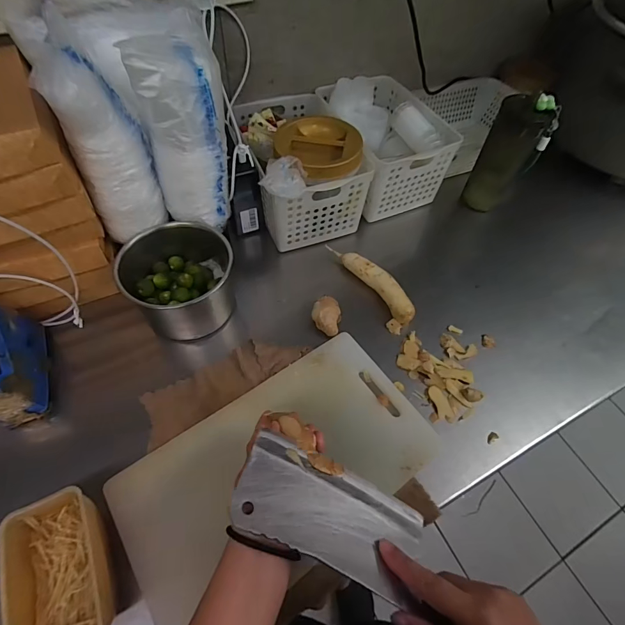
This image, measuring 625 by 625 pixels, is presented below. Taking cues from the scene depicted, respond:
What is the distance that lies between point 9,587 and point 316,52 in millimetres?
844

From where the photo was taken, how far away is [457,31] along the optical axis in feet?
2.498

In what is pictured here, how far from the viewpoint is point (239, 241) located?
69.5 centimetres

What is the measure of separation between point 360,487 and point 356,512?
0.023 metres

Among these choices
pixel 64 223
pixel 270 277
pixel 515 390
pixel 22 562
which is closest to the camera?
pixel 22 562

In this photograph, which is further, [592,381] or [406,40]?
[406,40]

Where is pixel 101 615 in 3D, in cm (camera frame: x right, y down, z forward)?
(-18.8, 27.1, 32.4)

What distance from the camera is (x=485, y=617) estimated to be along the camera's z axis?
25.4 cm

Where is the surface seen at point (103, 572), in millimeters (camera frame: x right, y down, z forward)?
(-202, 251, 350)

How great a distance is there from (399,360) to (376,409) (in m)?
0.089

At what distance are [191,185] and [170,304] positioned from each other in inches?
6.57

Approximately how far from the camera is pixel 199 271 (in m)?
0.567

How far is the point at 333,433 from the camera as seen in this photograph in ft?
1.562

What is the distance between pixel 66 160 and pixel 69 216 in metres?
0.067

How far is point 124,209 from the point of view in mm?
495

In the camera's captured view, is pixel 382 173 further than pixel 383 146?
No

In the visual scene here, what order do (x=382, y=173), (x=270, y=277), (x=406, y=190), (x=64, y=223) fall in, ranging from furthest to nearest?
1. (x=270, y=277)
2. (x=406, y=190)
3. (x=382, y=173)
4. (x=64, y=223)

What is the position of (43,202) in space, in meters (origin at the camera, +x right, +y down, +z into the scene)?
(-0.317, -0.130, 0.428)

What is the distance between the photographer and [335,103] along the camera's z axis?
0.695 metres

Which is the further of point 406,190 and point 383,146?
point 383,146

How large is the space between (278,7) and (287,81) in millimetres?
109

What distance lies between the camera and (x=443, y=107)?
0.877 meters

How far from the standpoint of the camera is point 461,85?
0.869 meters
